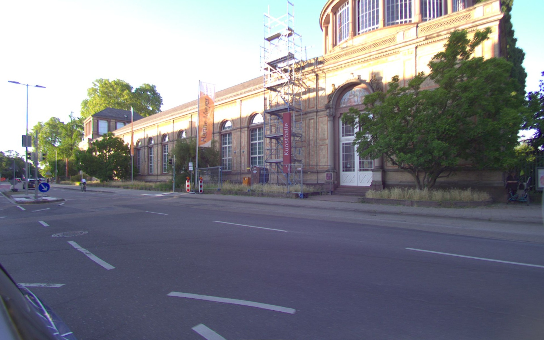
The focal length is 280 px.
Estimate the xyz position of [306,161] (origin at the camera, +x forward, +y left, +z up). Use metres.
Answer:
(22.97, -3.16, 0.57)

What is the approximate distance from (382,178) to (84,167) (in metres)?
42.5

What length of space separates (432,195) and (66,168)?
8566 cm

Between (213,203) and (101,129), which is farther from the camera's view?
(101,129)

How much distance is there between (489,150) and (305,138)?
39.7ft

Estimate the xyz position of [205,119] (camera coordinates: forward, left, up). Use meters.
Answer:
(26.49, 5.82, 4.49)

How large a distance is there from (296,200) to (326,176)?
4.11 meters

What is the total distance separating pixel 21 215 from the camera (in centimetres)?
1188

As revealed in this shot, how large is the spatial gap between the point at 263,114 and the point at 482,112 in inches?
574

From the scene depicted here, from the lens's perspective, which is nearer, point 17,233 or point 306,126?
point 17,233

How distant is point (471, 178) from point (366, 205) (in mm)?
6299

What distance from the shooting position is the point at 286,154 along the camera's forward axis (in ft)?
65.8

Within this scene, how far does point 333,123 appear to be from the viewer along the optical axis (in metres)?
21.4

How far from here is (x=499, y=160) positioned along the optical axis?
42.4 feet

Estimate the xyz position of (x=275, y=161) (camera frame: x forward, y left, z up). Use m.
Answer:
(22.33, -0.60, 0.54)

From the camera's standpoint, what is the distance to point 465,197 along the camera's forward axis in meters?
13.2

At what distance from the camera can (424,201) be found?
44.4 ft

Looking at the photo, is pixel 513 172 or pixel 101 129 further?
pixel 101 129

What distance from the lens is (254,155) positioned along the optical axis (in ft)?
95.0

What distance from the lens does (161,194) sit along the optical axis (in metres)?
28.3

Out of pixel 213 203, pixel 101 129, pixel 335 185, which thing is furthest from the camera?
pixel 101 129

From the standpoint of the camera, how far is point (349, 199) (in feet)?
57.6

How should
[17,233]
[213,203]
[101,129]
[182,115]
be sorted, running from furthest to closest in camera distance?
1. [101,129]
2. [182,115]
3. [213,203]
4. [17,233]
